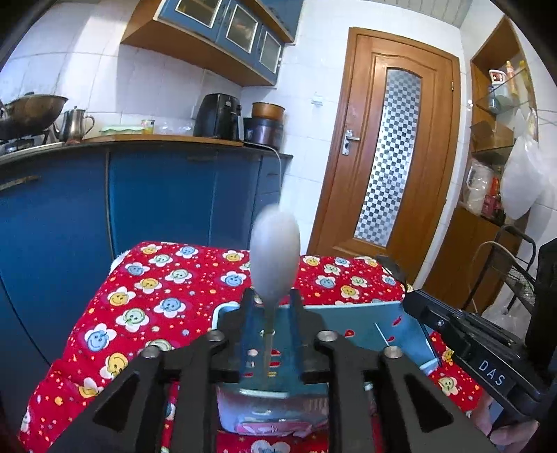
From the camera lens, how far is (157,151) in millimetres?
535

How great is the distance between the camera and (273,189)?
1.41 m

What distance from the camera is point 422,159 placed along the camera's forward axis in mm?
1090

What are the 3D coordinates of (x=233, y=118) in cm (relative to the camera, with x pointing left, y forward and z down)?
(21.5, 101.3, -64.1)

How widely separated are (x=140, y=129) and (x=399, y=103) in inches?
60.63

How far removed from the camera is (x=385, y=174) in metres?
1.24

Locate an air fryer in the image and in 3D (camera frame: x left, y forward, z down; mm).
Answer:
(218,117), at (290, 963, -630)

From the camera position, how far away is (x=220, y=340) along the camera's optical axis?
0.08 meters

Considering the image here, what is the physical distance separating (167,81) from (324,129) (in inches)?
41.40

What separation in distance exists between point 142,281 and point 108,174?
362 millimetres

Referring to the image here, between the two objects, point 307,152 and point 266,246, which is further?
point 307,152

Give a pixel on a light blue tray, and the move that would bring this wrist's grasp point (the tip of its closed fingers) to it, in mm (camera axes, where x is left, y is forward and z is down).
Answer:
(366, 314), offset (-72, 20, 24)

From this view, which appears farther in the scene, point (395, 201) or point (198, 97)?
point (395, 201)

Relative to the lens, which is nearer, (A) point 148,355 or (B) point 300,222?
(A) point 148,355

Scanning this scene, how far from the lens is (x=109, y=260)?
0.49 m

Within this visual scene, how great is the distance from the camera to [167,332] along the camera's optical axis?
8.04 inches

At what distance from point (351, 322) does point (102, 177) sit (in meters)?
0.60

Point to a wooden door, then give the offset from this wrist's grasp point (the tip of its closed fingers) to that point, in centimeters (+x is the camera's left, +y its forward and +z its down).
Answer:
(390, 146), offset (-76.5, 104.1, -63.8)

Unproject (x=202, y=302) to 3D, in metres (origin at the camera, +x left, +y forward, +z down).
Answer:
(0.095, 0.266, 0.085)

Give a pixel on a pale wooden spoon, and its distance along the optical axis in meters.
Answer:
(275, 254), 0.109 meters

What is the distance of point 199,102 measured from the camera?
1.13 meters
